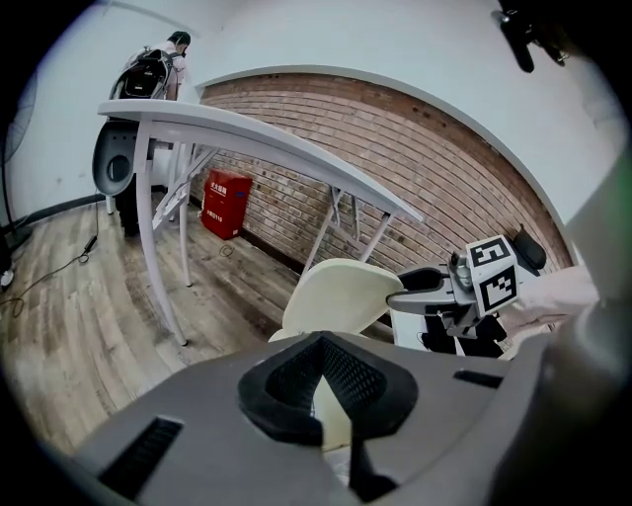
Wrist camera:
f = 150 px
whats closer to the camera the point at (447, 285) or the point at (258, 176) point at (447, 285)
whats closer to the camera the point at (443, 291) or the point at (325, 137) point at (443, 291)
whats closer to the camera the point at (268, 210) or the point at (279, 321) point at (279, 321)
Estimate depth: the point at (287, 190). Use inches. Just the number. 40.2
